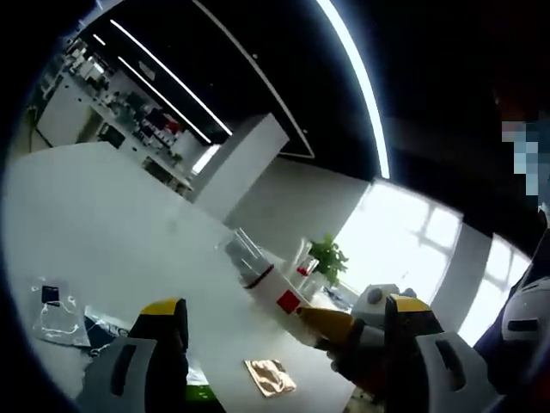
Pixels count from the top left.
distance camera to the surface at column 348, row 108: 81 in
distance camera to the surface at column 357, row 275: 89 in
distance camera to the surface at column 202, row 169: 115 in
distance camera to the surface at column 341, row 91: 73 in
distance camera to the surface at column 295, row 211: 124 in
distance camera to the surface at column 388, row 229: 92 in
